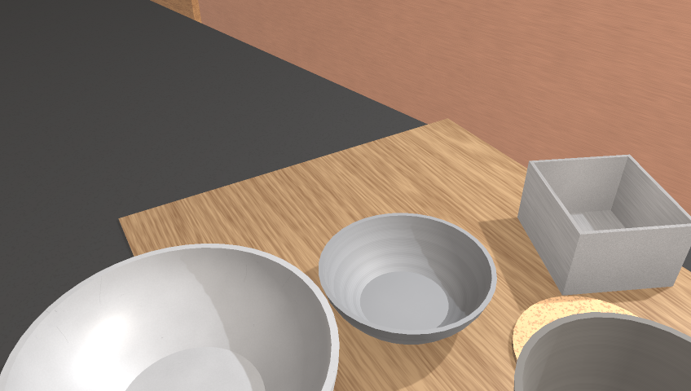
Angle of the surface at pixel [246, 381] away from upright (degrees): 90
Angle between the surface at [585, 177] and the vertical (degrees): 0
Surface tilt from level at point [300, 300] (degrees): 67
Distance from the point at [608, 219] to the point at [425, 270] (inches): 6.3
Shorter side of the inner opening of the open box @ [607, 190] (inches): 2.9
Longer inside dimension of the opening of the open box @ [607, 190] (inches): 3.2
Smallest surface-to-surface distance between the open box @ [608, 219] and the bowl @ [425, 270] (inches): 2.0
